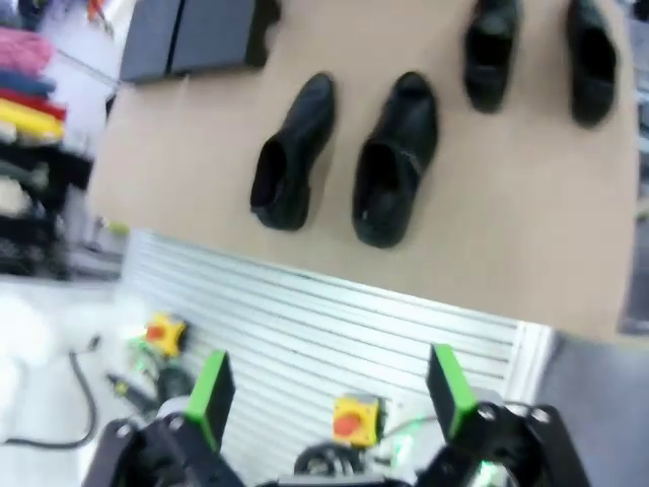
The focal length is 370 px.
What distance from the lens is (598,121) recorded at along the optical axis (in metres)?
0.394

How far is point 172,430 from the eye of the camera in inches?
3.51

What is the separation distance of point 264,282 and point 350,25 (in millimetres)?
540

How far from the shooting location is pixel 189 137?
721 millimetres

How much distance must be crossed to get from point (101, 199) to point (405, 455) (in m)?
0.908

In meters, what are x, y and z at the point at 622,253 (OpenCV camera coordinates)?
(0.406, 0.004, 0.389)

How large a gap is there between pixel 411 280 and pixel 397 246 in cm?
5.4

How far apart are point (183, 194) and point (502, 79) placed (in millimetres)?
611

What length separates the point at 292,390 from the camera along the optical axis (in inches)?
28.05

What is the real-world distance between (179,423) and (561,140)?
554 millimetres

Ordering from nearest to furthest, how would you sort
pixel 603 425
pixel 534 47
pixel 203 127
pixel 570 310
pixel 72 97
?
pixel 570 310 → pixel 534 47 → pixel 203 127 → pixel 603 425 → pixel 72 97

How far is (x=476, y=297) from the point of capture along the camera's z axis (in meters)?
0.471

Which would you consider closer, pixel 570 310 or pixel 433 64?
pixel 570 310

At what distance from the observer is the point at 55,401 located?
841 millimetres

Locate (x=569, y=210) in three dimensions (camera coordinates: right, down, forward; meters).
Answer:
(0.334, -0.054, 0.428)

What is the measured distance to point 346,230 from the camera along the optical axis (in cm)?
55.8

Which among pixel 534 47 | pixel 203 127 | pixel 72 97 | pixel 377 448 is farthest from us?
pixel 72 97

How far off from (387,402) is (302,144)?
0.467m

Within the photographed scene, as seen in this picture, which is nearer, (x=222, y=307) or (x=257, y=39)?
(x=257, y=39)

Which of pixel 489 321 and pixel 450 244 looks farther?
pixel 489 321

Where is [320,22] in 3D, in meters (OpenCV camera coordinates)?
(-0.010, -0.439, 0.619)

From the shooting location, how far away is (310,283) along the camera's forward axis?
0.721 metres

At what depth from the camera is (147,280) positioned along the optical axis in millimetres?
919
